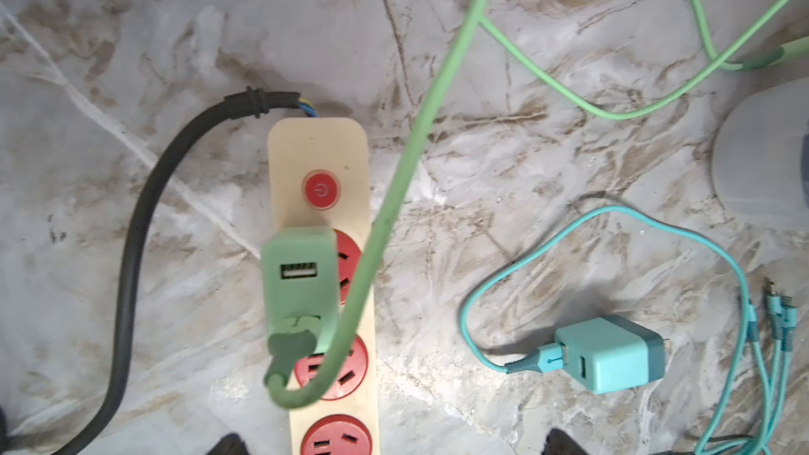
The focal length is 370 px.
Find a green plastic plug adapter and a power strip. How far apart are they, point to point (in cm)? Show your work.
Green plastic plug adapter: at (613, 350), depth: about 20.5 cm
Power strip: at (316, 149), depth: about 17.0 cm
Offset across the image: about 18.6 cm
Depth offset = 20.5 - 17.0 = 3.5 cm
Distance = sqrt(offset across the image^2 + depth offset^2) = sqrt(18.6^2 + 3.5^2) = 18.9 cm
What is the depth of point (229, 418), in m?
0.21
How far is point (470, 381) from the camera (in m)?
0.23
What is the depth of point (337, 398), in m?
0.19
